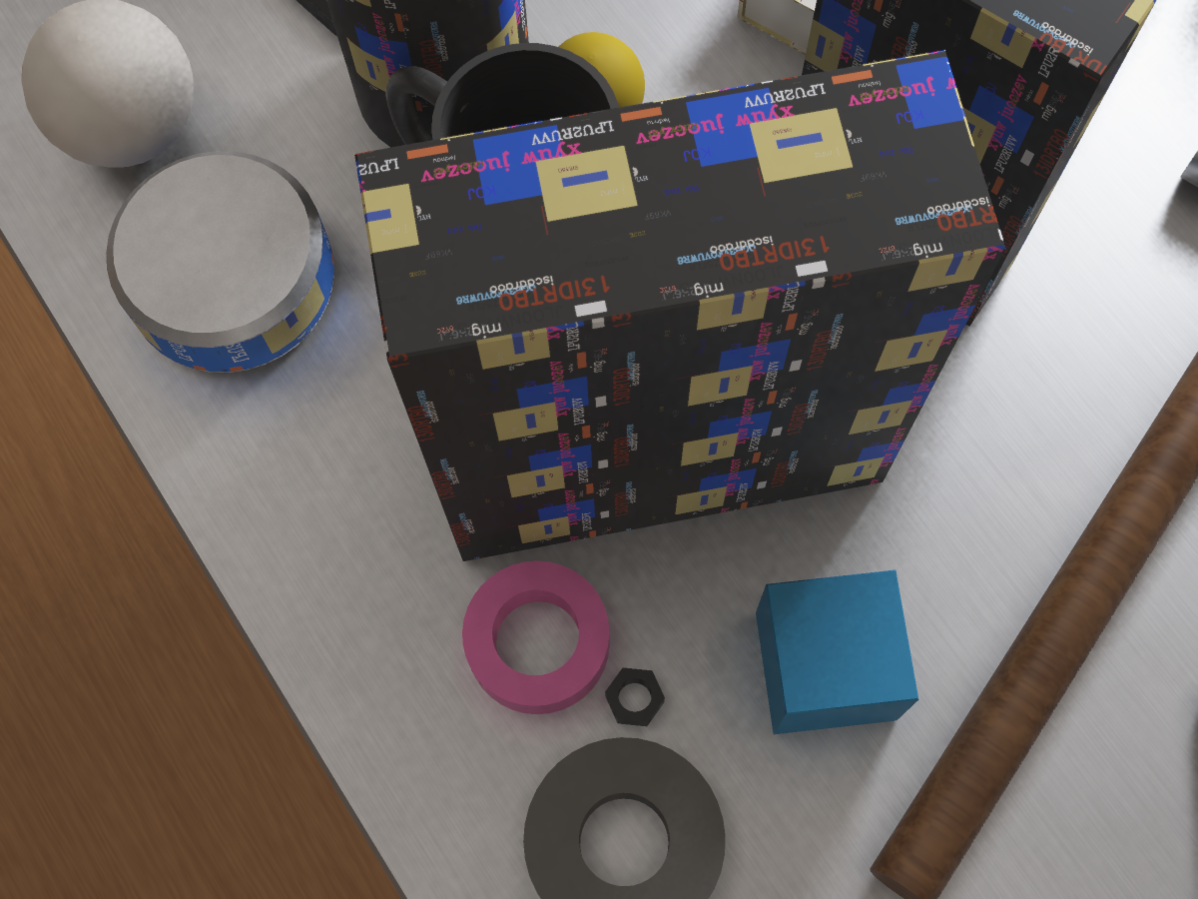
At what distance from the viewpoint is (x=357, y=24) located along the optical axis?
574 millimetres

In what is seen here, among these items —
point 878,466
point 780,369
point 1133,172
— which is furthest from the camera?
point 1133,172

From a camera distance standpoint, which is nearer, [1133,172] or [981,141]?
[981,141]

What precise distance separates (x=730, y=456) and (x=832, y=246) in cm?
13.9

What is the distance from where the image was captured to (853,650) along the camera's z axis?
0.54 meters

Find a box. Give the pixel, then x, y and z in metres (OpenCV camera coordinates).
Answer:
(678, 298), at (0.021, -0.040, 0.410)

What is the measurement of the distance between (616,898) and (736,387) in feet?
0.63

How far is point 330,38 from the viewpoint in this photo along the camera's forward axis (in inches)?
26.69

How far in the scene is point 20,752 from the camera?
1.34 meters

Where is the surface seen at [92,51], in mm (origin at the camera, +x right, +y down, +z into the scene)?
(-195, -153, 601)

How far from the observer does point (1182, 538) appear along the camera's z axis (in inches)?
23.63

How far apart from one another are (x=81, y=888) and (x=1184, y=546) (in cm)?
102.0

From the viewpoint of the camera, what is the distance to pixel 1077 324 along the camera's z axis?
630mm

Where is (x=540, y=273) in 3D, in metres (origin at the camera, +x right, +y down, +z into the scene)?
(-0.015, -0.047, 0.413)

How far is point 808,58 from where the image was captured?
0.54 meters

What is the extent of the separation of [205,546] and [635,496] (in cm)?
17.2

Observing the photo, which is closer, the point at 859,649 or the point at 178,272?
the point at 859,649

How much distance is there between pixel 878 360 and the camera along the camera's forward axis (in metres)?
0.48
